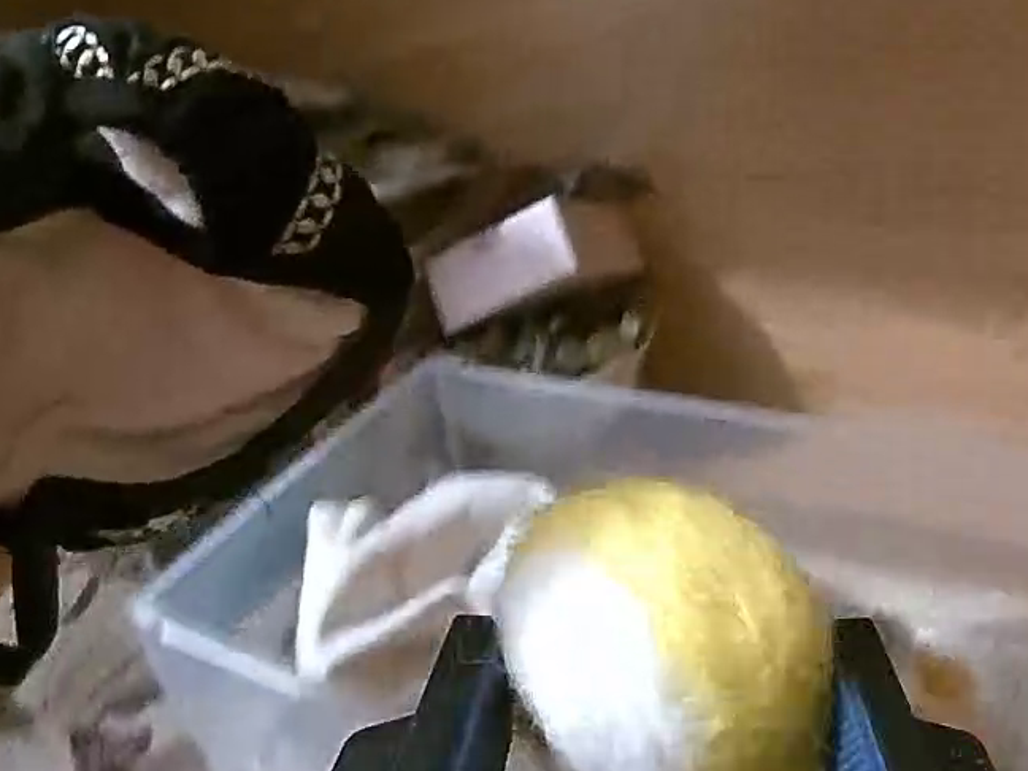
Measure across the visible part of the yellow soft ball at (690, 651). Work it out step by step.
Actual size ≈ 3.7 cm
Edge pixels: (535, 722), (813, 596)
Size in pixels = √((813 - 535)² + (722 - 596)²) = 305 px
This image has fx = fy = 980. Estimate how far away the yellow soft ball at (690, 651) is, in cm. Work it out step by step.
Distance from the camera = focal length · actual size / size in pixels = 980 · 3.7 / 305 = 11.9 cm
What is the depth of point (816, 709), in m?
0.11
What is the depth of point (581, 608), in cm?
11.5
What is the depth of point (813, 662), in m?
0.11
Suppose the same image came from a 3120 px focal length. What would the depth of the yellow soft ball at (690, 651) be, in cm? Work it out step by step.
Distance from the camera = focal length · actual size / size in pixels = 3120 · 3.7 / 305 = 37.8 cm
